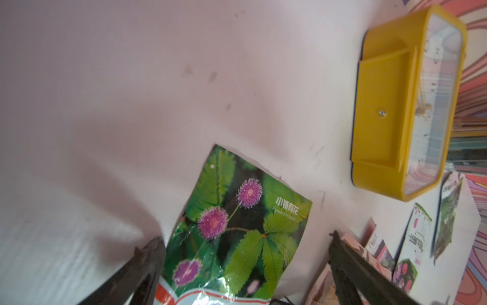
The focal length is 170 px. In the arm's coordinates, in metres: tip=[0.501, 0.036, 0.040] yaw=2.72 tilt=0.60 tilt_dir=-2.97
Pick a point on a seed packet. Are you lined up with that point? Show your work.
Seed packet: at (232, 245)
Spot straight below the gripper: (228, 225)
Error right in the picture ≈ 0.003 m
Error up in the picture ≈ -0.014 m
Picture right, in the arm's axes = (cos(yaw), sin(yaw)) = (cos(2.72), sin(2.72)) = (-0.912, 0.409)
Picture up, in the arm's axes = (-sin(yaw), cos(yaw)) = (-0.409, -0.912)
Move = error right × picture right + error up × picture up = 0.003 × (-0.912, 0.409) + (-0.014) × (-0.409, -0.912) = (0.003, 0.014) m
Target = tip + move = (0.501, 0.036) + (0.003, 0.014) = (0.504, 0.050) m
Distance to move = √(0.003² + 0.014²) = 0.014 m
Lined up (within 0.02 m)? 0.014 < 0.02, so yes
